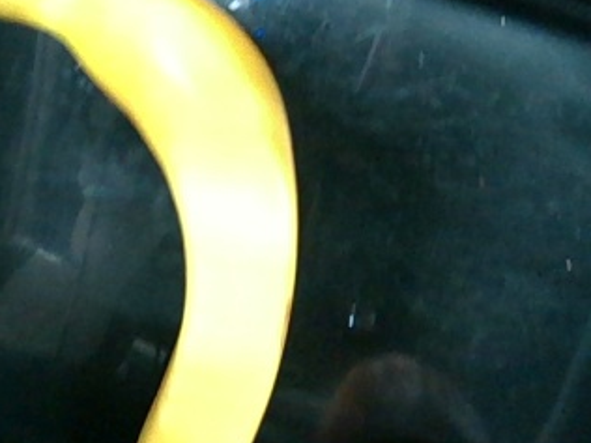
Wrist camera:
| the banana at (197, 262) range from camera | 19.6 cm. |
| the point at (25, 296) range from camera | 24.2 cm. |
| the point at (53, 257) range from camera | 23.7 cm. |
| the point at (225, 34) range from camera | 18.6 cm. |
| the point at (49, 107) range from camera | 22.0 cm. |
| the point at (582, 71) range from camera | 22.1 cm. |
